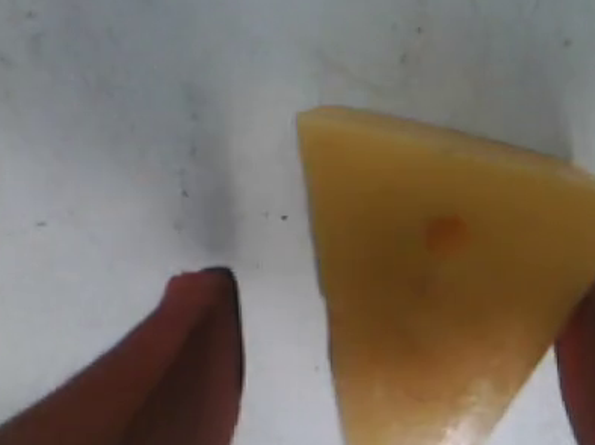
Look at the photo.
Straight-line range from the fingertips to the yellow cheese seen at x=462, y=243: 0.8 inches.
